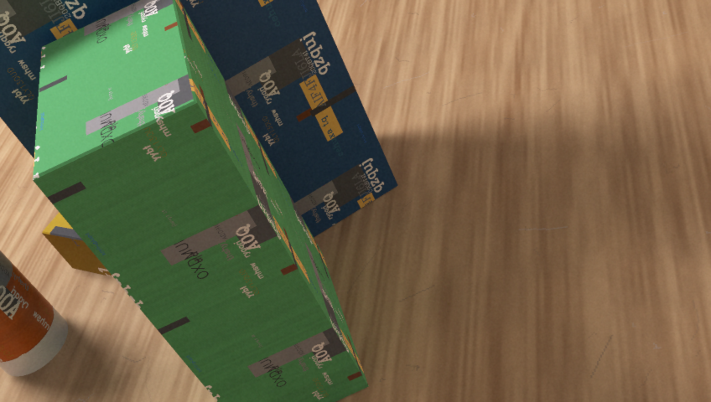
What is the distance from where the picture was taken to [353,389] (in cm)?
39.9

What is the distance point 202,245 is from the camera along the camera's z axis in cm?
32.4

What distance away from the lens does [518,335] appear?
0.392 m

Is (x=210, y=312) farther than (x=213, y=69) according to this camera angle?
No

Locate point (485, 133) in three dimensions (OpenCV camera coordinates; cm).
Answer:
(7.7, -4.0, 50.1)

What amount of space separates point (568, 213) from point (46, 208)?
1.229 feet

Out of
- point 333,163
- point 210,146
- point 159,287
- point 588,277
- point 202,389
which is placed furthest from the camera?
point 333,163

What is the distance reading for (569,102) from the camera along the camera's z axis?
494mm

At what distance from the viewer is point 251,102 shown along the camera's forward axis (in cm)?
42.5

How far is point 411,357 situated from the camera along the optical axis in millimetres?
405

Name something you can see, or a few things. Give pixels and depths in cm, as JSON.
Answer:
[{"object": "box", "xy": [189, 208], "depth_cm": 31.2}]

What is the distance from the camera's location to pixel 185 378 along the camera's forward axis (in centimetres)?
44.6

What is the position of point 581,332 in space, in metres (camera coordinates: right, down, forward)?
(0.102, 0.059, 0.382)

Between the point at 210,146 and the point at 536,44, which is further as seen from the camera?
the point at 536,44

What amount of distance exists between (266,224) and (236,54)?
0.117 metres

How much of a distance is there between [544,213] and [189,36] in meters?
0.204

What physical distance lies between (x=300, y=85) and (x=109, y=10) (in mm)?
103

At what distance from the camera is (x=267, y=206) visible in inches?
13.48
